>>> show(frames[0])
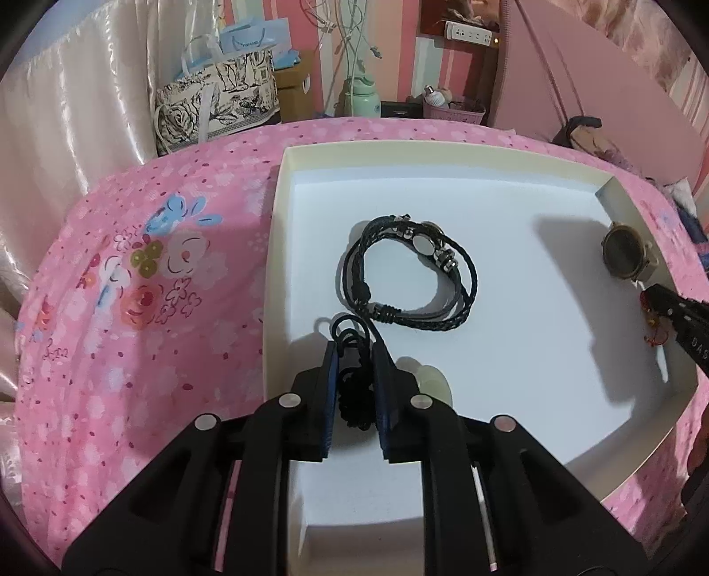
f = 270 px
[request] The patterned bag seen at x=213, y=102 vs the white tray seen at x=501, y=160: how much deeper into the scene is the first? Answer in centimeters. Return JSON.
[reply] {"value_cm": 17.5}
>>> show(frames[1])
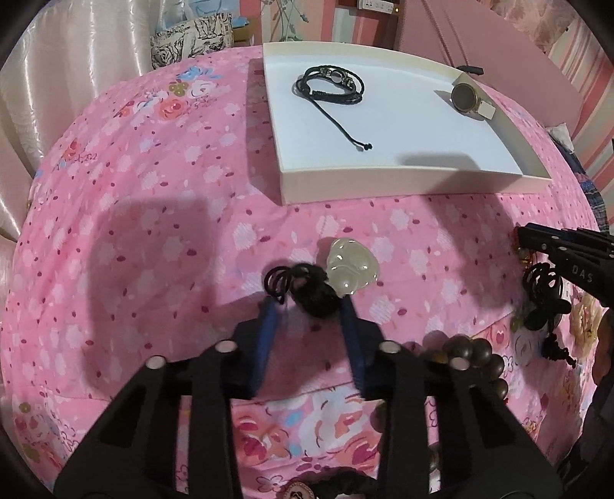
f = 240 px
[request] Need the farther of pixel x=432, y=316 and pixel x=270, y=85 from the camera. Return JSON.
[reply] {"value": "pixel x=270, y=85"}
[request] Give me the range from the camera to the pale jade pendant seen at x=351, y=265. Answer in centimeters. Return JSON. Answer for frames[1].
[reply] {"value_cm": 13.5}
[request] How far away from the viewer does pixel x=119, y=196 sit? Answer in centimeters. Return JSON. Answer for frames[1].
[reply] {"value_cm": 14.5}
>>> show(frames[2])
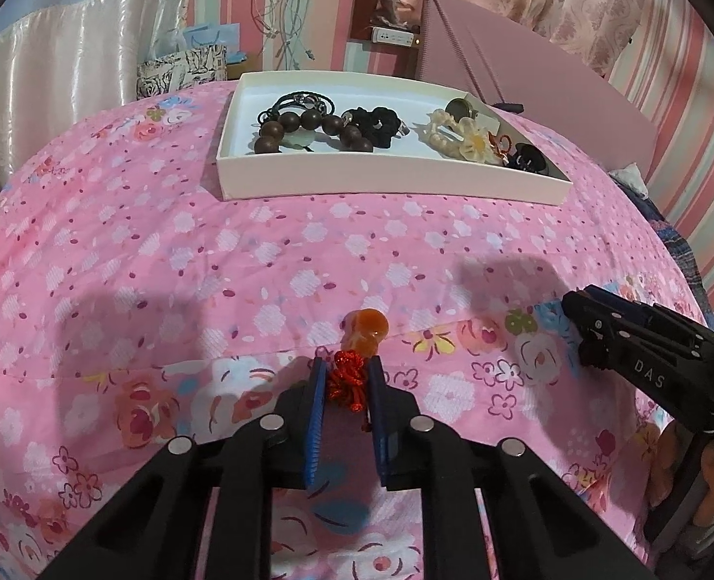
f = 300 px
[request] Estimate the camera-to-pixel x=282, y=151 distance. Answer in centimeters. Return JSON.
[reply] {"value_cm": 23.1}
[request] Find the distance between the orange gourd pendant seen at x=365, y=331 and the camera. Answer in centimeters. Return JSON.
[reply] {"value_cm": 13.9}
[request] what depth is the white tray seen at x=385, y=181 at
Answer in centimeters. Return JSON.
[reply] {"value_cm": 20.6}
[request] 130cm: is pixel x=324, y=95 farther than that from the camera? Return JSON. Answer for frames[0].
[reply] {"value": false}
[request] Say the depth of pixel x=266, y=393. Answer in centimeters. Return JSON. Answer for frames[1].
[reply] {"value_cm": 10.6}
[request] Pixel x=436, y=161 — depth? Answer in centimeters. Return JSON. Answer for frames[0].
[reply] {"value_cm": 18.1}
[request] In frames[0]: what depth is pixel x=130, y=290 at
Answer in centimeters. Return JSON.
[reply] {"value_cm": 13.5}
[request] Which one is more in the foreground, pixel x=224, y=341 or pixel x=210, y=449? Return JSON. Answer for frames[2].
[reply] {"value": "pixel x=210, y=449"}
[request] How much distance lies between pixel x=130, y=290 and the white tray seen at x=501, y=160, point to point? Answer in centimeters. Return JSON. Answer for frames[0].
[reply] {"value_cm": 28.6}
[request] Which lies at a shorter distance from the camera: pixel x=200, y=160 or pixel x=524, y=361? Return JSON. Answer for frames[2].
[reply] {"value": "pixel x=524, y=361"}
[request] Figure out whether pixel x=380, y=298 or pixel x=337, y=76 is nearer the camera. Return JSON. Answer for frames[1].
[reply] {"value": "pixel x=380, y=298"}
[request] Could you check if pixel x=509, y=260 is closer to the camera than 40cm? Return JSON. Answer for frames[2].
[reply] {"value": true}
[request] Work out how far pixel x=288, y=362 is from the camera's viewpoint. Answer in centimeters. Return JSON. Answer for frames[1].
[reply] {"value_cm": 11.5}
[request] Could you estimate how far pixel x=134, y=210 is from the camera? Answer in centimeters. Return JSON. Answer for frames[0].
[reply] {"value_cm": 18.2}
